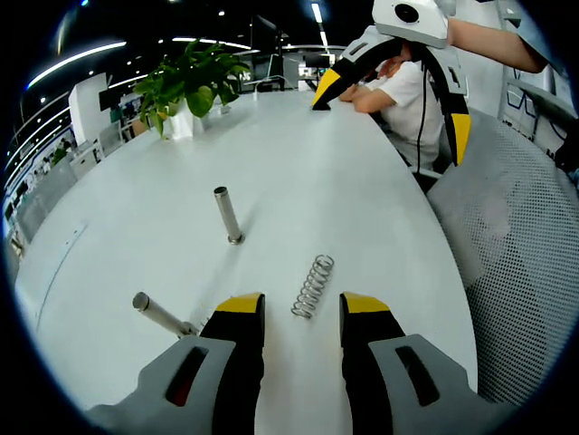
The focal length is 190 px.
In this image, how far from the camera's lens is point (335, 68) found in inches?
6.40

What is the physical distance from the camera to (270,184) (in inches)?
10.01

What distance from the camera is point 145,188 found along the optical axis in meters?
0.272

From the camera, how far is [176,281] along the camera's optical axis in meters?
0.140

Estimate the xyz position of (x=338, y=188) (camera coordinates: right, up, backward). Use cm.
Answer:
(5.4, 3.0, -24.3)

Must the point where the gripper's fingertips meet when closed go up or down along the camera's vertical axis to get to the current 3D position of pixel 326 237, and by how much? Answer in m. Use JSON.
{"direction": "up", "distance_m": 0.034}

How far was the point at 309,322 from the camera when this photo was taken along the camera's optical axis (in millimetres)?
119

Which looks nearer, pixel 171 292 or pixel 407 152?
pixel 171 292

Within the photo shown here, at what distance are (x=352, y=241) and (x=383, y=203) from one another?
0.079 metres

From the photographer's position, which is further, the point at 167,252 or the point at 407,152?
the point at 407,152

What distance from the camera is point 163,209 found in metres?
0.219

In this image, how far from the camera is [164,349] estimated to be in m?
0.090

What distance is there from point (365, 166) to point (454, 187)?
14.8 cm

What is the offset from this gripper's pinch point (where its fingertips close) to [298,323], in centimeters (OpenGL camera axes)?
(-0.3, -1.9, -0.3)

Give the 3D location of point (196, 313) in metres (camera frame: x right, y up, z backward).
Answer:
(-0.078, -0.079, -0.120)

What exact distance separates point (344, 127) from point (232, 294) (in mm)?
485

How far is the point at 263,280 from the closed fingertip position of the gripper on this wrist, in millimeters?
43

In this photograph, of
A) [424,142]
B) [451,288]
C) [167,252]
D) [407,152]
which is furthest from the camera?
[407,152]

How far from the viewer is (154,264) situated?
0.497ft

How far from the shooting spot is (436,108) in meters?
0.610

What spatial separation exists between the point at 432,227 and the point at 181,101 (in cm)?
61.0

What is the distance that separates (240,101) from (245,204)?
1.168 meters

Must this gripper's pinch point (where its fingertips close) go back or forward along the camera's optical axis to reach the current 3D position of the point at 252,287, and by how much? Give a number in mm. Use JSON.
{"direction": "forward", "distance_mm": 25}

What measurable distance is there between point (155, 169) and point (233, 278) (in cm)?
34.7

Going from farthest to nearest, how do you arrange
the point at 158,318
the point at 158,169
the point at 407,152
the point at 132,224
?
the point at 407,152 → the point at 158,169 → the point at 132,224 → the point at 158,318

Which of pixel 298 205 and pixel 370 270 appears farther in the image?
pixel 298 205

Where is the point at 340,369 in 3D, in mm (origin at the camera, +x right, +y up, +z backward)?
(28, -101, -90)
